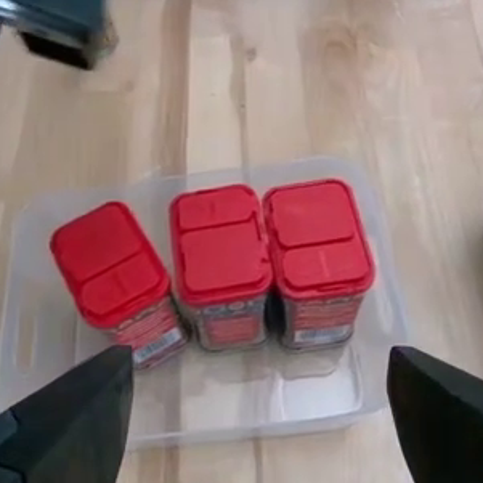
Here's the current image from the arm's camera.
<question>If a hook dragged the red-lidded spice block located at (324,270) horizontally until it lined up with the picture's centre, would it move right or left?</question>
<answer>left</answer>
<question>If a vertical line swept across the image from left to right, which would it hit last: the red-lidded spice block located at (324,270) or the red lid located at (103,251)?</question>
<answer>the red-lidded spice block</answer>
